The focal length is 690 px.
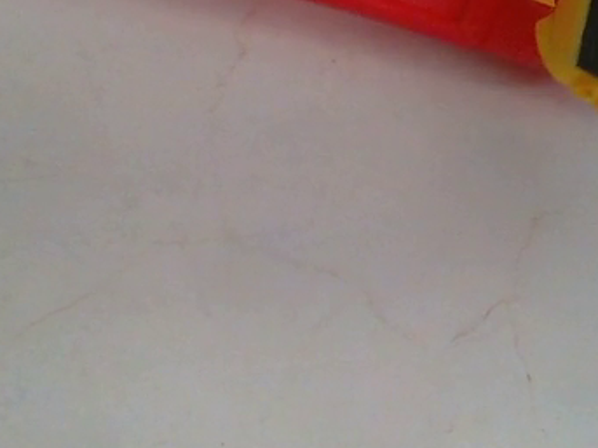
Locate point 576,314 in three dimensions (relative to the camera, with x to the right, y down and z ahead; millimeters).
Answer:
(135, 44, 330)

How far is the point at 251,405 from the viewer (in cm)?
24.3

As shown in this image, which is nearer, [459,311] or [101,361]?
[101,361]

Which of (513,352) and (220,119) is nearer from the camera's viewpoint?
(220,119)

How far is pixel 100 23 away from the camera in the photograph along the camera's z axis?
255mm

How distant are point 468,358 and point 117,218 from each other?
0.157m

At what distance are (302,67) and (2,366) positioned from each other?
0.542 feet

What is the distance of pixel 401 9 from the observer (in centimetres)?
28.3

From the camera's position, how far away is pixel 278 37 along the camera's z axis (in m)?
0.290

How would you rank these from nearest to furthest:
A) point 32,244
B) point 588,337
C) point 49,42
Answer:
point 32,244, point 49,42, point 588,337

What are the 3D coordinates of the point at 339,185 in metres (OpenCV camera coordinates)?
(0.017, -0.016, 0.285)

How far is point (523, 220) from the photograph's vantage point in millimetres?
330

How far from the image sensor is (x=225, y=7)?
282 millimetres

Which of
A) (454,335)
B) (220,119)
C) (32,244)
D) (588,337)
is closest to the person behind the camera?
(32,244)

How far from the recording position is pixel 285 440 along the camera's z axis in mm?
246

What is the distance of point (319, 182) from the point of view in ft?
0.922

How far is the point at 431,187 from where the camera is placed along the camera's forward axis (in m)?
0.308

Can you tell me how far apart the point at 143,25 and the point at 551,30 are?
0.505 feet

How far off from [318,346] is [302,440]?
3.4 cm

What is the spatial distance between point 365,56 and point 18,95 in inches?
5.94

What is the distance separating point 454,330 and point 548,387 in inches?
2.25

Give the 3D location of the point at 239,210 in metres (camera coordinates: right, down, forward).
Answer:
(-0.022, -0.005, 0.261)

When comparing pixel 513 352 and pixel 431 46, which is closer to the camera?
pixel 513 352
